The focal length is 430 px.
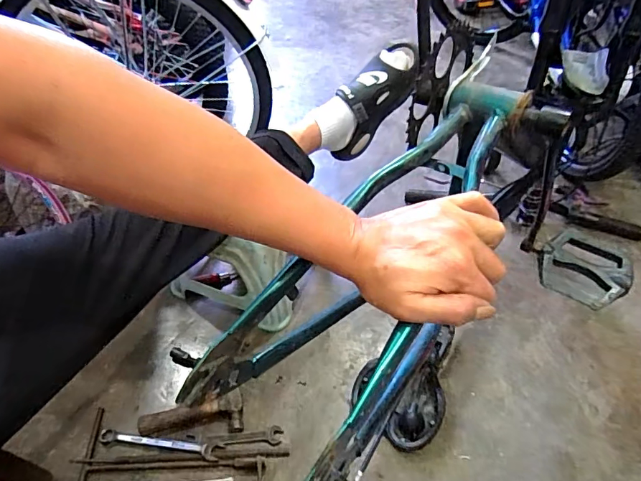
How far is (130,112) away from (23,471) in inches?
24.24

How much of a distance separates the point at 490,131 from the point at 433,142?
0.053m

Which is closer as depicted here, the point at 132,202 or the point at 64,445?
the point at 132,202

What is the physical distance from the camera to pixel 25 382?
46.5 cm

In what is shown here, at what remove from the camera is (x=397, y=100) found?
2.935ft

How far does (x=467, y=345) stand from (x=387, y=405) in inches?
19.31

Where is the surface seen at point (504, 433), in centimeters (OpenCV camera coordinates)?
(30.1, 31.7, 73.6)

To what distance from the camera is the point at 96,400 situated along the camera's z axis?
2.487 feet

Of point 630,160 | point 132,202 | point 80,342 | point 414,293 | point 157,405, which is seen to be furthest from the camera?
point 630,160

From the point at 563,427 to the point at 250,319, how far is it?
0.627 meters

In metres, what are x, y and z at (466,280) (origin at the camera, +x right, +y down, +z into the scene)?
(0.107, 0.029, 0.330)

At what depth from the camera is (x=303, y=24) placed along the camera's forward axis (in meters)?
1.978

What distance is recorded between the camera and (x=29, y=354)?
474mm

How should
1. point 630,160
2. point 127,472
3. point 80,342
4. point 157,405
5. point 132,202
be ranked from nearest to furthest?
point 132,202 < point 80,342 < point 127,472 < point 157,405 < point 630,160

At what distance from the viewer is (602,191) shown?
3.764ft

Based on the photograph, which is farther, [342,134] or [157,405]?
[342,134]

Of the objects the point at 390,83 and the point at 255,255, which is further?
the point at 390,83

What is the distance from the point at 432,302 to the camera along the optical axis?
1.061 ft

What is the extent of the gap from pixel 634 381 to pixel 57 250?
3.063 ft

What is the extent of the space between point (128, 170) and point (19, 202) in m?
0.672

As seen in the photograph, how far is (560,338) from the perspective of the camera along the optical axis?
0.844 meters

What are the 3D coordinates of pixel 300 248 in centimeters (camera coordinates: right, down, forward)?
(-1.6, 0.6, 33.3)

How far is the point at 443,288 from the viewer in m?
0.329
